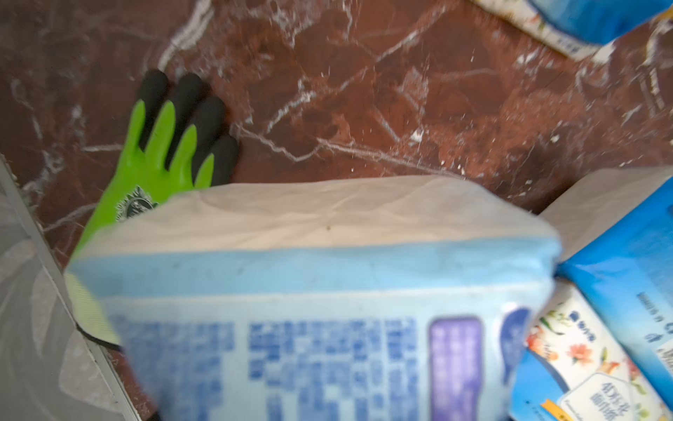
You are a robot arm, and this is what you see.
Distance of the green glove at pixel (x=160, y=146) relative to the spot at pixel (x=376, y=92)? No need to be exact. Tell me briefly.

I'd say 193 mm.

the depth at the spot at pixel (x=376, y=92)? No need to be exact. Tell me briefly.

Its depth is about 214 mm.

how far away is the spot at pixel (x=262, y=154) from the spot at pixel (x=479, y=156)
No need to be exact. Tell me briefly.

Best guess: 200 mm.

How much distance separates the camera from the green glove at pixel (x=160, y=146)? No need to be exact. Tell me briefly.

It's about 201 mm away.

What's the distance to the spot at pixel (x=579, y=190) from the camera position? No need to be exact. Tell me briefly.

Looks like 194 mm.

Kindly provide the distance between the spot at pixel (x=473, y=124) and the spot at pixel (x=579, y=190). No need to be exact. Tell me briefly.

Just about 97 mm.

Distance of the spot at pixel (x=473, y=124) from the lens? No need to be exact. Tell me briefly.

It's 214 mm away.

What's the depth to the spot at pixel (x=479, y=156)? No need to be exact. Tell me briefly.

It's about 216 mm away.

